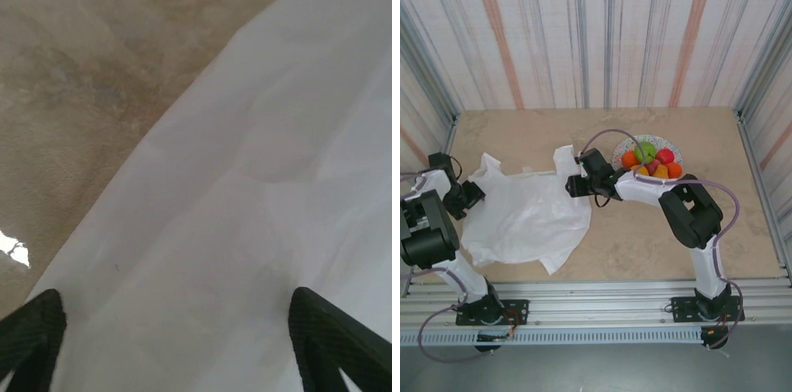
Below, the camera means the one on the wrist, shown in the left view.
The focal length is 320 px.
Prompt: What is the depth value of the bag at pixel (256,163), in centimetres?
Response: approximately 10.6 centimetres

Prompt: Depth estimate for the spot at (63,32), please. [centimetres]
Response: approximately 8.3 centimetres

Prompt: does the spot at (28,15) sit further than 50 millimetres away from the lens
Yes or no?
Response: yes

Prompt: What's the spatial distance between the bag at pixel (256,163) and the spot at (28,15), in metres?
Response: approximately 0.078 metres

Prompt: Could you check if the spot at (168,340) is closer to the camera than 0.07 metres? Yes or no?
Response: no

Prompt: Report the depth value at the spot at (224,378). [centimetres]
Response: approximately 13.4 centimetres

